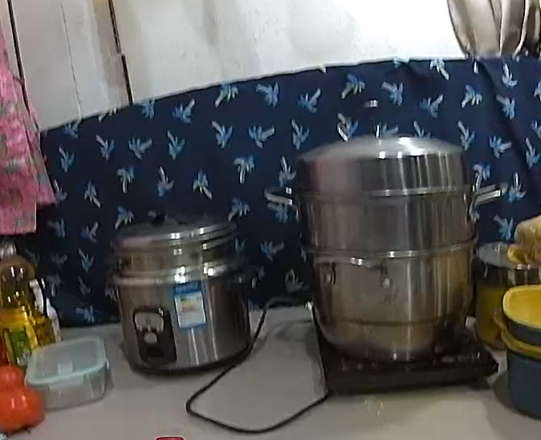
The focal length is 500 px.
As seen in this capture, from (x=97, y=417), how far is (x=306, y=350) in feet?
1.334

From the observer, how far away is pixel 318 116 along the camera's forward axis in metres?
1.040

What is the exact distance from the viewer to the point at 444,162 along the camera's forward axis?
68.5 centimetres

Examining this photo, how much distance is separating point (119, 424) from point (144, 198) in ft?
1.798

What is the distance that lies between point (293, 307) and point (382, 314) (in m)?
0.472

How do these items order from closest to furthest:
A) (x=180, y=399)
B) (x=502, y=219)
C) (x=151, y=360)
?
(x=180, y=399) < (x=151, y=360) < (x=502, y=219)

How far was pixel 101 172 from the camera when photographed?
109.4 cm

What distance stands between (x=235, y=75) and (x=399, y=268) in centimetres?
66.9

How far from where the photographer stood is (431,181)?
2.222 ft

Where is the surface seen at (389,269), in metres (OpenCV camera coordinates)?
(0.169, 0.063, 0.692)

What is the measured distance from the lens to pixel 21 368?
0.838 meters

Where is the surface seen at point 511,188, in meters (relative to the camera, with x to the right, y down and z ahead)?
(0.505, -0.094, 0.961)

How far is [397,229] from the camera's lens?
0.685m

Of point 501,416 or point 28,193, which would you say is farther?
point 28,193

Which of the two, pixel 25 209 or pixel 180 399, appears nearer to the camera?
pixel 180 399

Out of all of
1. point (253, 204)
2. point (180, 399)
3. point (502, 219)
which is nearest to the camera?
point (180, 399)

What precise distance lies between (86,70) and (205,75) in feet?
0.992

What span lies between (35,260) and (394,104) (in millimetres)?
931

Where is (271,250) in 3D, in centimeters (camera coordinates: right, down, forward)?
(0.2, 6.7, 111.4)

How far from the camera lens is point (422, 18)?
1.114 metres

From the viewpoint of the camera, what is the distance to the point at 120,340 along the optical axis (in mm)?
1070

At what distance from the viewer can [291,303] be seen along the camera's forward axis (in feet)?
3.773

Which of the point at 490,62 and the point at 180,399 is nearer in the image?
the point at 180,399
